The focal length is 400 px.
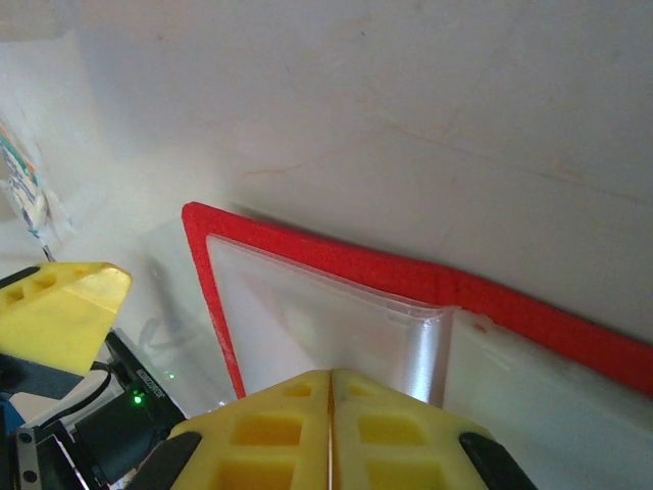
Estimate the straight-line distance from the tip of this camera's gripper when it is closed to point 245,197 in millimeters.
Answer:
56

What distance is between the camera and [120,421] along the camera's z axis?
0.34 metres

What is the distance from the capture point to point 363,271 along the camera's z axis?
0.08 m

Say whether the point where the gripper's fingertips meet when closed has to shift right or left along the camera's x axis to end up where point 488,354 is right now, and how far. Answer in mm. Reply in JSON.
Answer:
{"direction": "right", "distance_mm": 27}

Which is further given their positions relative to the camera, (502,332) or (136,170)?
(136,170)

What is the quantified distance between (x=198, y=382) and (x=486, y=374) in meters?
0.22

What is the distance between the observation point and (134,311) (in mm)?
300

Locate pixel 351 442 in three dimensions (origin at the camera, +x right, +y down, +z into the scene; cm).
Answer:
(0.4, 3.1, 6.2)

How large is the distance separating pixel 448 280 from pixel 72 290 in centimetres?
16.4

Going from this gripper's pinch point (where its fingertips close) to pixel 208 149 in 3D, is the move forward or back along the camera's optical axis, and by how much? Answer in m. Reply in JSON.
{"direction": "forward", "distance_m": 0.024}

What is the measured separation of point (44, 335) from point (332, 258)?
156 millimetres

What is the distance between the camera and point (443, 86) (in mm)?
60

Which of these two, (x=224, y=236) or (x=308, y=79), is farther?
(x=224, y=236)

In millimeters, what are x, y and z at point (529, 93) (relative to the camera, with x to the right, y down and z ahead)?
(27, -20, 53)

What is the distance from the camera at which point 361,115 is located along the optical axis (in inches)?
2.89

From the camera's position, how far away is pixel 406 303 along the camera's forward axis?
2.98 inches

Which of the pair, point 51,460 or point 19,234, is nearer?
point 51,460

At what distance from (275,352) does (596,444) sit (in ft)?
0.26

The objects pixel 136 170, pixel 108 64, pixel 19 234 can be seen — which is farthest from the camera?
pixel 19 234

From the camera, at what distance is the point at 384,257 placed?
78 mm

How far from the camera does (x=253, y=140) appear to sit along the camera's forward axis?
10.0cm

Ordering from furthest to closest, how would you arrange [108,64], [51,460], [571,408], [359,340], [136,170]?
[51,460] > [136,170] > [108,64] > [359,340] > [571,408]

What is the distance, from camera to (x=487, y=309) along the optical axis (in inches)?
2.67

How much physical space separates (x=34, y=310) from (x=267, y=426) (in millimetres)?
145

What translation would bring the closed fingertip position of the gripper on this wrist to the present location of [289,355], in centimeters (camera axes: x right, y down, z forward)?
(-1.1, -0.3, 1.8)

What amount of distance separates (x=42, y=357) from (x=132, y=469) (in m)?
0.22

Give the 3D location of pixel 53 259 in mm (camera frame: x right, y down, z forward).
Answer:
(-343, 19, 503)
